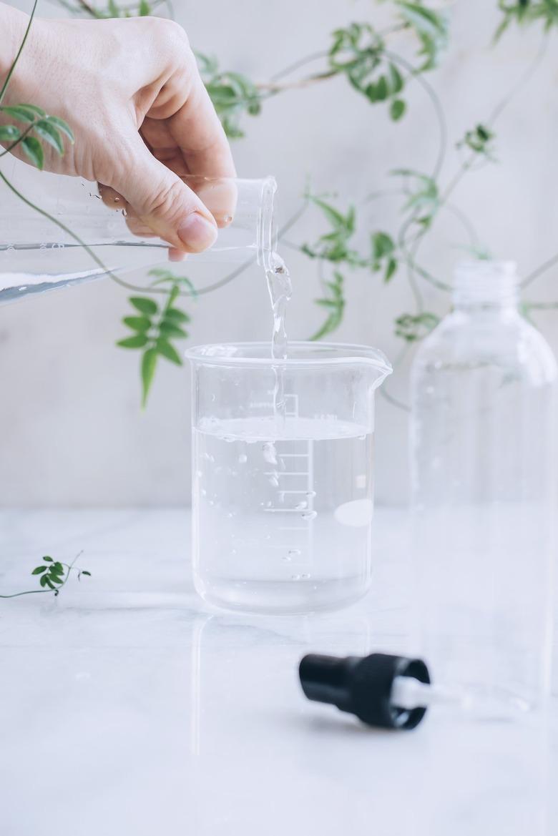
Operator: What does the black dispenser nozzle measure lengthwise (cm)? A rough figure will do.
Robot: 4 centimeters.
Operator: What's the small green sprig seen at (157, 326)'s width (cm)? A rough figure will do.
Robot: 3 centimeters.
Operator: what length is the beaker rim
Give it in cm. A rough figure will do.
Robot: 7 centimeters.
Operator: Determine the physical width of the glass beaker seen at (285, 475). Give it in cm. A rough figure will do.
Robot: 6 centimeters.
